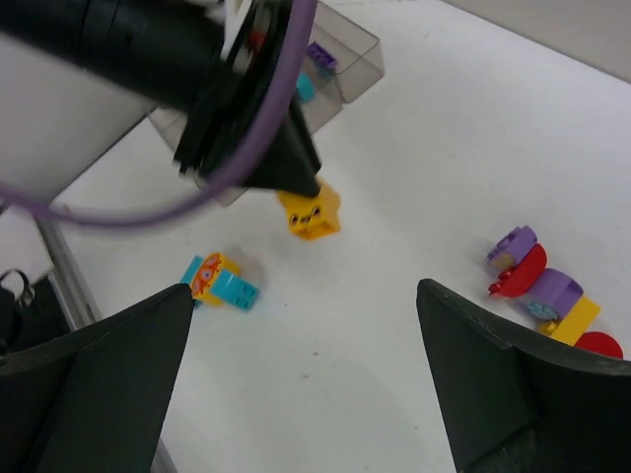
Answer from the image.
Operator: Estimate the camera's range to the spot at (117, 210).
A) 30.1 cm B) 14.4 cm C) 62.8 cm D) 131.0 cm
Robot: C
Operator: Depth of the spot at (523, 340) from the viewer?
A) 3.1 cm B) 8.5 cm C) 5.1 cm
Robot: B
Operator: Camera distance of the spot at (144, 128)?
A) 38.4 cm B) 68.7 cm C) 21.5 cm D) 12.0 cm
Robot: B
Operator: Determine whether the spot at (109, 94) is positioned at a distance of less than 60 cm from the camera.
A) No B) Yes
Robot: A
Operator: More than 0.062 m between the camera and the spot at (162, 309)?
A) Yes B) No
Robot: A
